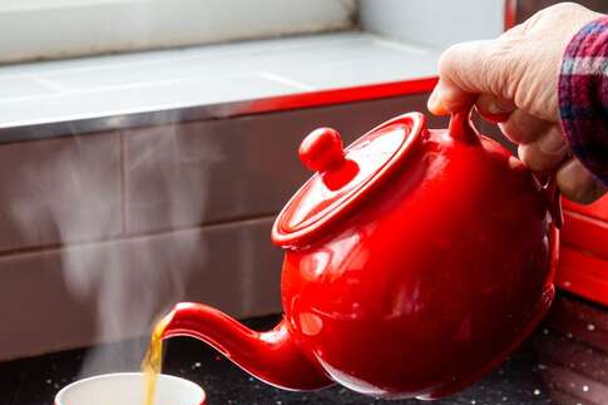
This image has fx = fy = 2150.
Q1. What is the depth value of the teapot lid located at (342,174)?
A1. 1.074 m

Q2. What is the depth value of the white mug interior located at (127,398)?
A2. 1.205 m

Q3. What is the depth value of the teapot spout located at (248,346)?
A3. 1.128 m

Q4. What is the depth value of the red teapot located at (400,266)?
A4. 1.047 m

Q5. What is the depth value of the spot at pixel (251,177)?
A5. 1.594 m

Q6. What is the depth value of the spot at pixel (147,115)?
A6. 1.522 m

